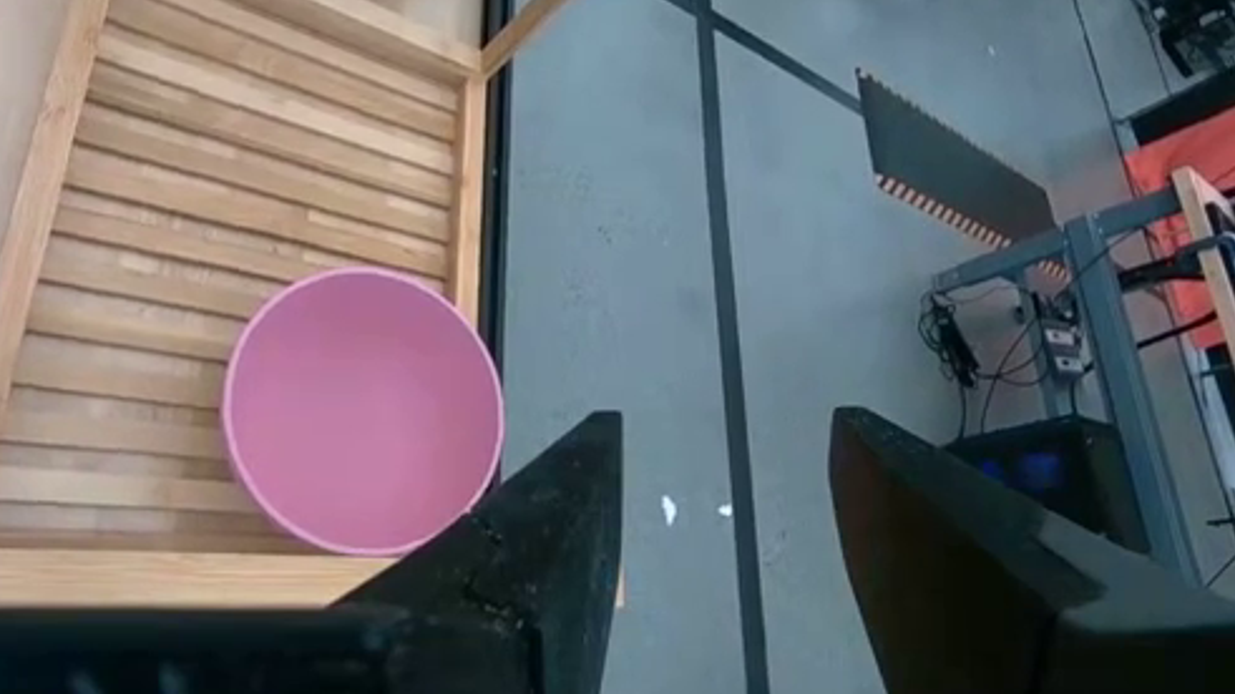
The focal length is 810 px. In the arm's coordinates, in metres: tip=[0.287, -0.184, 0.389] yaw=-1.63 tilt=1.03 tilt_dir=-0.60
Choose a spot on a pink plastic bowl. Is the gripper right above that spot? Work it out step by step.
Pink plastic bowl: at (365, 388)
Going straight down, the gripper lands at: (123, 631)
Gap right in the image ~ 0.087 m
Gap up in the image ~ 0.136 m
Image right, in the arm's axes = (cos(yaw), sin(yaw)) = (cos(-1.63), sin(-1.63)) = (-0.059, -0.998)
Image up, in the arm's axes = (-sin(yaw), cos(yaw)) = (0.998, -0.059)
Move = gap right * image right + gap up * image up = 0.087 * (-0.059, -0.998) + 0.136 * (0.998, -0.059) = (0.131, -0.095) m
Target = tip + move = (0.287, -0.184) + (0.131, -0.095) = (0.418, -0.279) m
Distance to move = sqrt(0.131**2 + (-0.095)**2) = 0.162 m
Lined up (within 0.02 m)? 0.162 >= 0.02, so no
